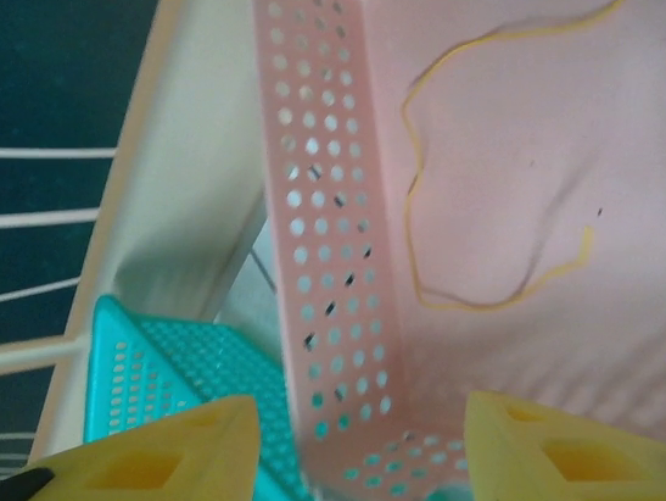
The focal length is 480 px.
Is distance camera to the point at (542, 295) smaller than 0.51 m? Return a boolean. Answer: true
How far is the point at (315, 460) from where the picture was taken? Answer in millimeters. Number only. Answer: 236
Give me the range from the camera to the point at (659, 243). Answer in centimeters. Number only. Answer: 18.9
